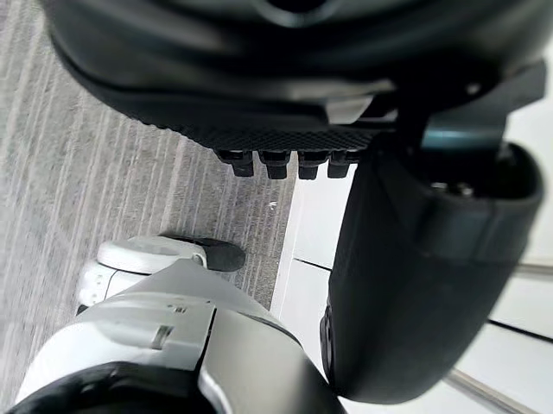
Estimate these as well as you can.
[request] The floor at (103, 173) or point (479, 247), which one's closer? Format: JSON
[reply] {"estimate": "point (479, 247)"}
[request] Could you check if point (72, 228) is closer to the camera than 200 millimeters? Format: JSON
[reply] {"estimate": false}
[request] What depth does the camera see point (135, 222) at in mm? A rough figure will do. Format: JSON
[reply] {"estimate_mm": 545}
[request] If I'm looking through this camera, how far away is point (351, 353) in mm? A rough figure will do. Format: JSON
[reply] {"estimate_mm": 63}
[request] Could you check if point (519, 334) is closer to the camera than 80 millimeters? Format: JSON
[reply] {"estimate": false}
